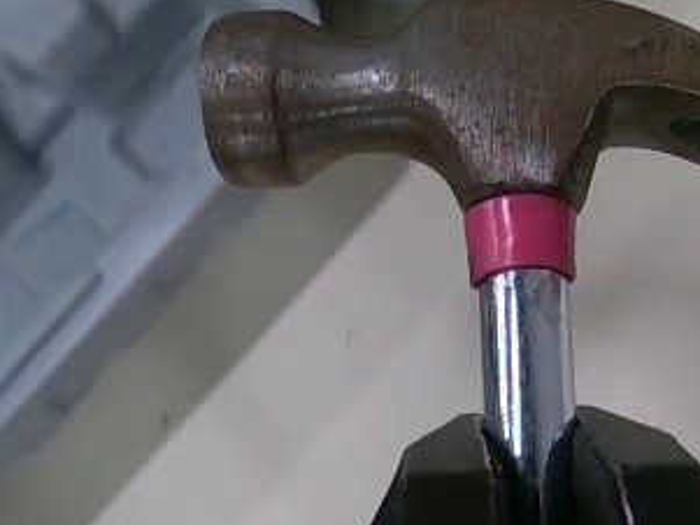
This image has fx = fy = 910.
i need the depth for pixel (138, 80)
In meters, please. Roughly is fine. 0.16 meters
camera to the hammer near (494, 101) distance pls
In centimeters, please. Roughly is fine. 10 centimeters
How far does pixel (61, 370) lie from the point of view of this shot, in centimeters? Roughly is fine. 15 centimeters
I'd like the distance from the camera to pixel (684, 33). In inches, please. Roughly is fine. 4 inches
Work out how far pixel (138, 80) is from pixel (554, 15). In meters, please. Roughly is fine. 0.08 meters
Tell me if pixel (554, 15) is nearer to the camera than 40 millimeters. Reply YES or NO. NO
